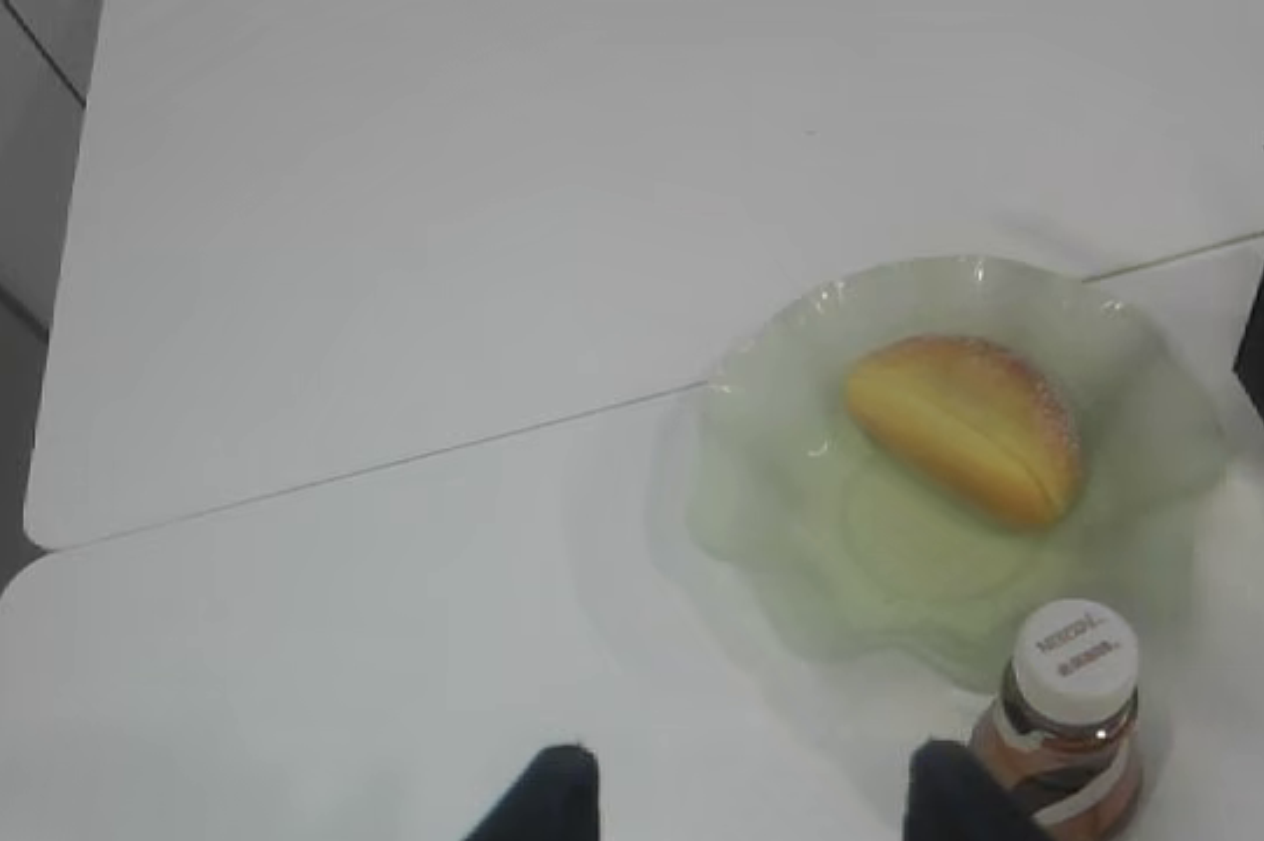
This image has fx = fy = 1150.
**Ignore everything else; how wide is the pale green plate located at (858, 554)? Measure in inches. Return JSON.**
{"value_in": 8.3}

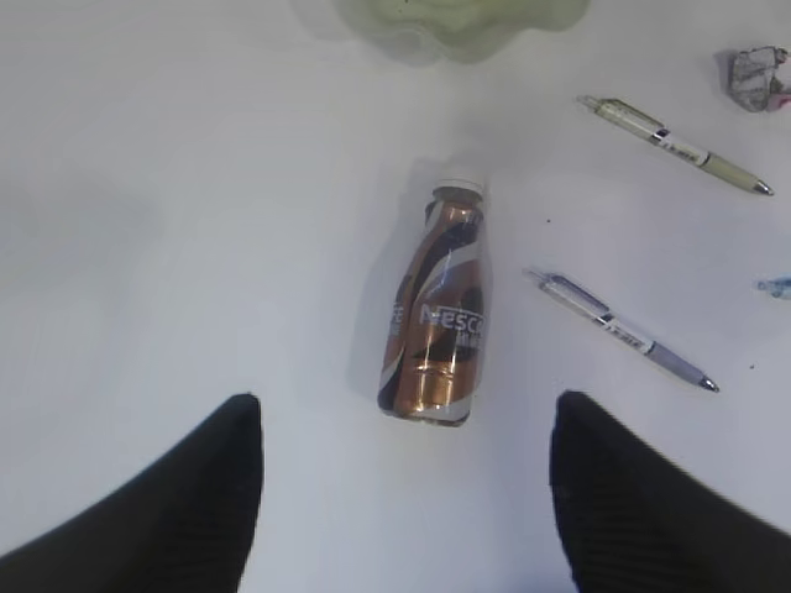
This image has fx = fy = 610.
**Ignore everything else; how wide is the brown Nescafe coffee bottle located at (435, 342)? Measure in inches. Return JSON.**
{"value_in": 2.1}

